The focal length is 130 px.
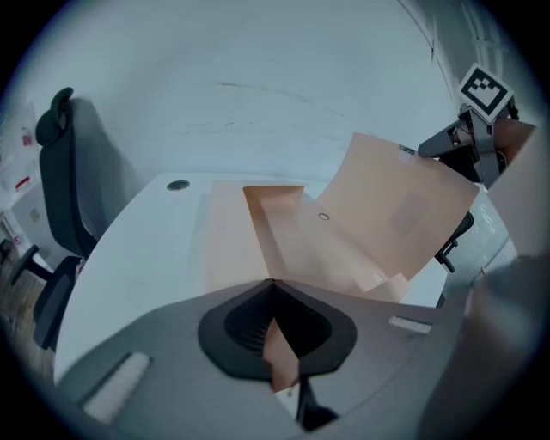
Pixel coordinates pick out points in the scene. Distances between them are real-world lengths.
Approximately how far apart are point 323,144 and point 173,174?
597 mm

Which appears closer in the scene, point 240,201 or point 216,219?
point 216,219

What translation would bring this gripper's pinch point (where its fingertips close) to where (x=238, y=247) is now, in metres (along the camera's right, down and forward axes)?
(-0.048, -0.021, 0.027)

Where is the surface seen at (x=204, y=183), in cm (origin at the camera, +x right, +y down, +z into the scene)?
(-21.5, -10.4, 36.0)

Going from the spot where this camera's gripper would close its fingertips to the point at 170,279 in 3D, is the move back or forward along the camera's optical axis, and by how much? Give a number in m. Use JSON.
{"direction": "forward", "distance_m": 0.030}

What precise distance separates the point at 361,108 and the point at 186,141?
72.5 centimetres

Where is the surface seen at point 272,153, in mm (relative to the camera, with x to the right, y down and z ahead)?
(-7, -245, 463)

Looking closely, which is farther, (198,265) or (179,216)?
(179,216)

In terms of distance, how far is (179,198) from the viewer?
279 millimetres

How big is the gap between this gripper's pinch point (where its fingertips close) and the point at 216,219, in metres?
0.107

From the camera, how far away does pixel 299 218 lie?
0.295 meters

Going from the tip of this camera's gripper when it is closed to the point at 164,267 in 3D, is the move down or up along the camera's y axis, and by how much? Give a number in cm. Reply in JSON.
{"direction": "down", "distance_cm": 2.0}

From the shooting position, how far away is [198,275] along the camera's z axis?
158 millimetres

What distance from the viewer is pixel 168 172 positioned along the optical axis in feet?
1.251

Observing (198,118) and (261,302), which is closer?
(261,302)

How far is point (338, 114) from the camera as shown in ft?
1.376

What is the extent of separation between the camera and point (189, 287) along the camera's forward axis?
0.142 meters

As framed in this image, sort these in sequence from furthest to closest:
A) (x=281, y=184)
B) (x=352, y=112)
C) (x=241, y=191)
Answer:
(x=352, y=112), (x=281, y=184), (x=241, y=191)

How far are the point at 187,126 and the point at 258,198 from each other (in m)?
0.354

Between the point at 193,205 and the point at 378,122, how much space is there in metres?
0.873

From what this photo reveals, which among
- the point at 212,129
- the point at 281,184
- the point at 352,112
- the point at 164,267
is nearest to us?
the point at 164,267

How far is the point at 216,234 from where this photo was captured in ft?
0.468

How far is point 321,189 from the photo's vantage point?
20.48 inches

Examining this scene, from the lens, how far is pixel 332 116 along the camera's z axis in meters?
0.421

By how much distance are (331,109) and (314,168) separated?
25.7 centimetres

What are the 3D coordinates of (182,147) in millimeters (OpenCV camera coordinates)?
(-315, -241, 357)

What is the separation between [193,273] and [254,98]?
19.80 inches
